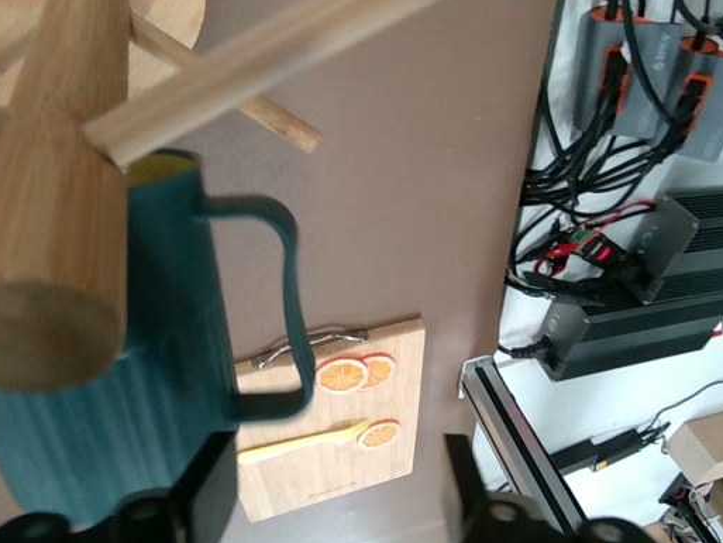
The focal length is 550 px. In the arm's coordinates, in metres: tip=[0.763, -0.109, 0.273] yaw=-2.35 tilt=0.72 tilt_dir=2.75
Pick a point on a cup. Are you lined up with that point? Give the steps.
Cup: pixel (75, 449)
Spot straight below the gripper: (296, 349)
Error right in the picture ≈ -0.066 m
Error up in the picture ≈ 0.029 m, after correcting for the viewing angle (in raw pixels, the point is below the landing spot)
Picture right, in the arm's axes = (cos(yaw), sin(yaw)) = (cos(-2.35), sin(-2.35)) = (-0.703, -0.711)
Picture up, in the arm's axes = (-sin(yaw), cos(yaw)) = (0.711, -0.703)
Move = error right * picture right + error up * picture up = -0.066 * (-0.703, -0.711) + 0.029 * (0.711, -0.703) = (0.067, 0.027) m
Goal = tip + move = (0.763, -0.109) + (0.067, 0.027) = (0.830, -0.082) m
Length of the move = sqrt(0.067^2 + 0.027^2) = 0.072 m
Lined up (within 0.02 m)? 0.072 >= 0.02, so no
